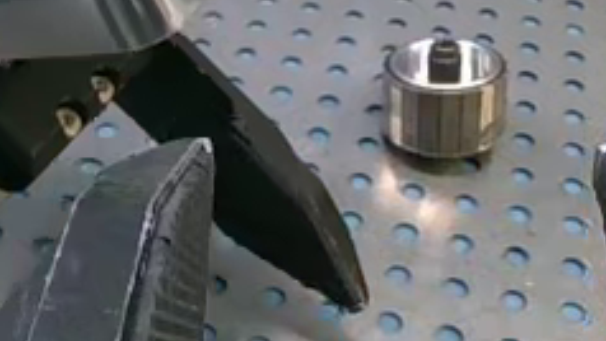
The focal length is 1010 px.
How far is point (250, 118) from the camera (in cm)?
23.5
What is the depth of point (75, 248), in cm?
7.8
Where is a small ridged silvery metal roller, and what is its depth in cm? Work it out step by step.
Pixel: (441, 82)
Endpoints: (385, 99), (505, 99)
Span in pixels = 505 - 385 = 120 px
Physical span: about 3.4 cm
Depth = focal length * physical span / span in pixels = 1010 * 3.4 / 120 = 28.6 cm
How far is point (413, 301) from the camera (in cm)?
25.7
